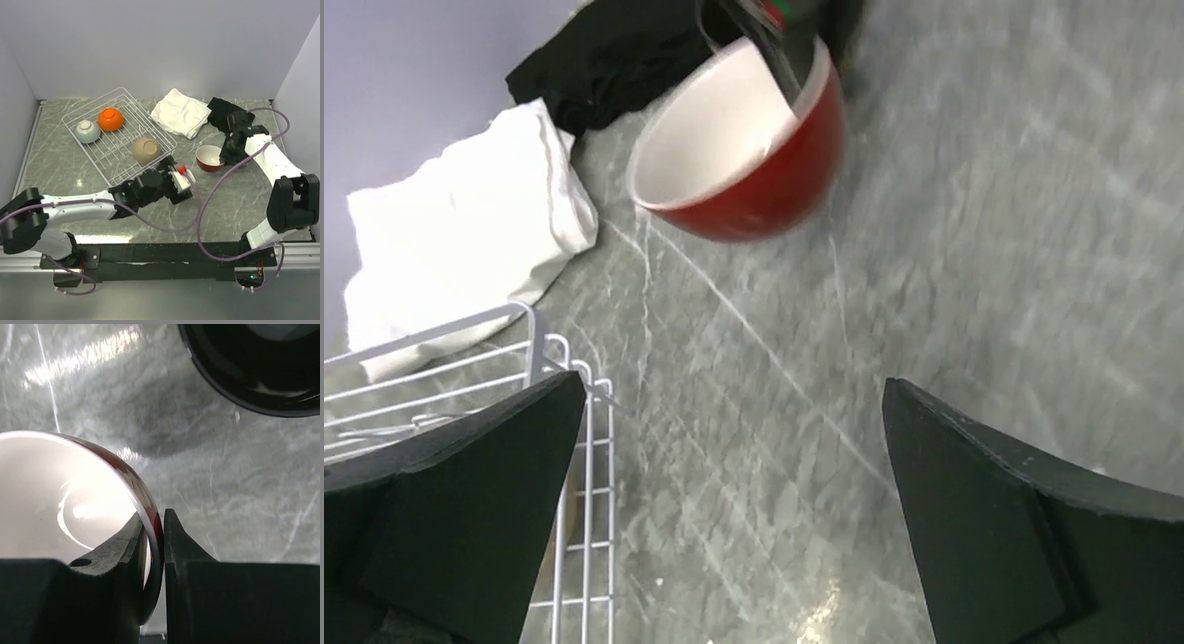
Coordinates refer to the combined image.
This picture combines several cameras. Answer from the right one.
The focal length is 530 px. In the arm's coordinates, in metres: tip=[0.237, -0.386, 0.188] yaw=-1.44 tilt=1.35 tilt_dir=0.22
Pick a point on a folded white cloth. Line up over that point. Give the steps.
Folded white cloth: at (460, 248)
Spot straight below the gripper: (851, 485)
Error right in the image ≈ -0.313 m
Error up in the image ≈ 0.200 m
Image right, in the arm's axes = (cos(yaw), sin(yaw)) = (cos(-1.44), sin(-1.44)) = (0.130, -0.991)
Image up, in the arm's axes = (-sin(yaw), cos(yaw)) = (0.991, 0.130)
Move = error right × image right + error up × image up = -0.313 × (0.130, -0.991) + 0.200 × (0.991, 0.130) = (0.158, 0.336) m
New position = tip + move = (0.237, -0.386) + (0.158, 0.336) = (0.395, -0.050) m
Distance to move = √(0.158² + 0.336²) = 0.371 m
Lined up already (within 0.02 m)? 0.371 ≥ 0.02, so no
